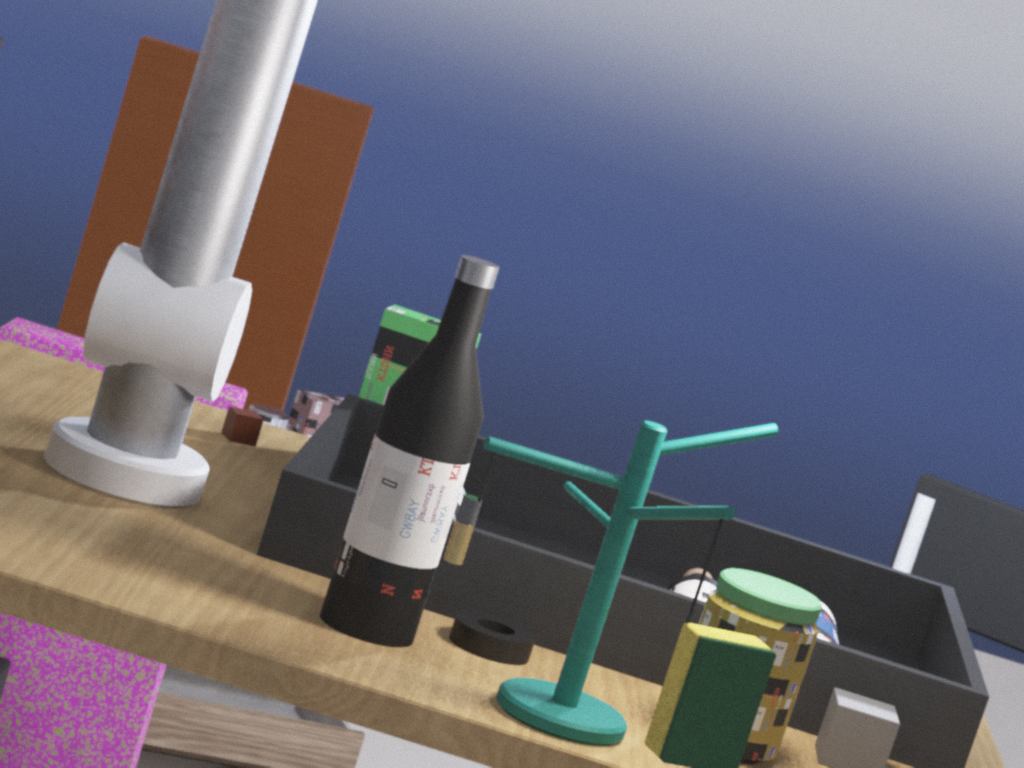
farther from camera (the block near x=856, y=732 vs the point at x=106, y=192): point at x=106, y=192
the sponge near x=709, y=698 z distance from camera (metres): 1.99
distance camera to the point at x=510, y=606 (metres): 2.34
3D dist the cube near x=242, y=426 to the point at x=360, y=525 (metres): 0.55
